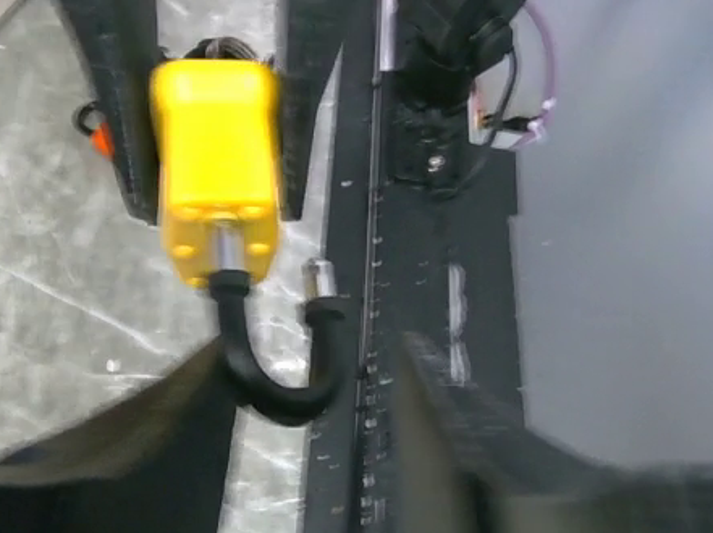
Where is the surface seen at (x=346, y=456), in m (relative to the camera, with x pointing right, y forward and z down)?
(-0.007, 0.428, 0.128)

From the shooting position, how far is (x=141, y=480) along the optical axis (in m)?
0.07

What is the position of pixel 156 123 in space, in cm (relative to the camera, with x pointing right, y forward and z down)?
(-4.4, 13.9, -3.2)

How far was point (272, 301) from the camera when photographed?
0.46 m

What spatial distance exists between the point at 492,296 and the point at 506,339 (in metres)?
0.04

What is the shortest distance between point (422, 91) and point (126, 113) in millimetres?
436

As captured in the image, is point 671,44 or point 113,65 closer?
point 113,65

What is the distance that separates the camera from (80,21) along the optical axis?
11.9 cm

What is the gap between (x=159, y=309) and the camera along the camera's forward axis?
0.44 metres

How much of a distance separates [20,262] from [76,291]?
4.5 cm

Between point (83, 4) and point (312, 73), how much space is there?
0.04 m

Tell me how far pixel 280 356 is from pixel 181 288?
8.6cm

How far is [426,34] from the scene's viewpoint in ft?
1.54

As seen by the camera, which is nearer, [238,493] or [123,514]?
[123,514]

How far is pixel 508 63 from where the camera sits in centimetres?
60.1

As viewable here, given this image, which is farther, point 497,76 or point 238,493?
point 497,76

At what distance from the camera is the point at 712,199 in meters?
0.58

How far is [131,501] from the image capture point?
0.07 meters

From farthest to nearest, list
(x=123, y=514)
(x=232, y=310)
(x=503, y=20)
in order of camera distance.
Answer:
1. (x=503, y=20)
2. (x=232, y=310)
3. (x=123, y=514)

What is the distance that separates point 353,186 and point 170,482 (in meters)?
0.45

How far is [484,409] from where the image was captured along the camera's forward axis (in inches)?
3.90

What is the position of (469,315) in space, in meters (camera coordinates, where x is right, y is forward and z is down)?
(0.086, 0.481, 0.037)

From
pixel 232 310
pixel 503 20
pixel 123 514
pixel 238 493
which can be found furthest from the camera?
pixel 503 20
